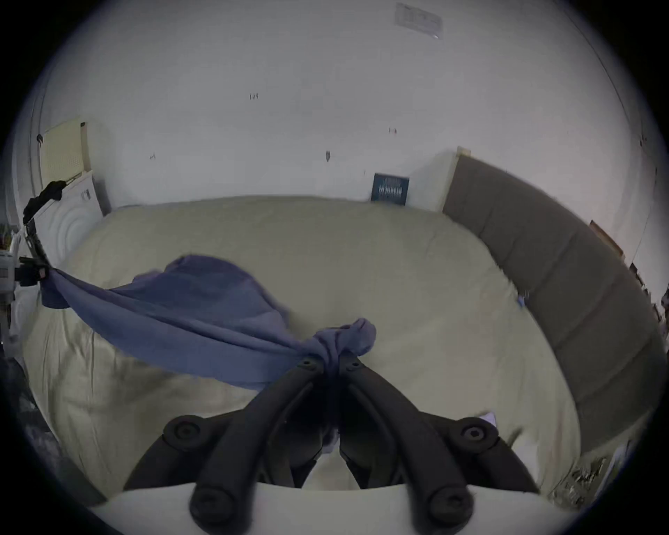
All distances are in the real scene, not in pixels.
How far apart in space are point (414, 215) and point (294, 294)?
23.95 inches

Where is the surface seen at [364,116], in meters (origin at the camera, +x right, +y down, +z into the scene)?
(0.126, -0.645, 0.675)

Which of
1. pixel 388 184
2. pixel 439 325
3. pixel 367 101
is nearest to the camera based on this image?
pixel 439 325

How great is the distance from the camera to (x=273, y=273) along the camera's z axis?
434mm

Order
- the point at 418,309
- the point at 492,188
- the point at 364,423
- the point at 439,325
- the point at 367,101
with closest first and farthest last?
the point at 364,423
the point at 439,325
the point at 418,309
the point at 492,188
the point at 367,101

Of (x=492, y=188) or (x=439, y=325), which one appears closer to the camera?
(x=439, y=325)

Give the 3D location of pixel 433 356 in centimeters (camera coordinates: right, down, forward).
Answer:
(17.2, 15.5, 29.6)

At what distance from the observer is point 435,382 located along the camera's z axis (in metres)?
0.261

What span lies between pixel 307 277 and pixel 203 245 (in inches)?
13.44

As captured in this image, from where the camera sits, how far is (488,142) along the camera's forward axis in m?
0.689

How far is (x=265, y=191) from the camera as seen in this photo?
2.868ft

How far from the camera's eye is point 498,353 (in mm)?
282

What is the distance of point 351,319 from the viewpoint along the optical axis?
35.4 centimetres

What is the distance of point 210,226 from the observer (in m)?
0.582

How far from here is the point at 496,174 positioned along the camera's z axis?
488mm

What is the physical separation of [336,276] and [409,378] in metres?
0.261

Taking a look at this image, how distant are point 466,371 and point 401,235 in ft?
1.468

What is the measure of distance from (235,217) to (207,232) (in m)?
0.123

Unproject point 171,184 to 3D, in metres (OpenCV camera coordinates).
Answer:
(-0.895, -0.460, 0.778)

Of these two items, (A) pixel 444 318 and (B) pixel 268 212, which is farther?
(B) pixel 268 212

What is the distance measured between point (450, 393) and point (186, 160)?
1.285 metres

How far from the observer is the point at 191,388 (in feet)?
0.709

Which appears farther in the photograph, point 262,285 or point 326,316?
point 262,285
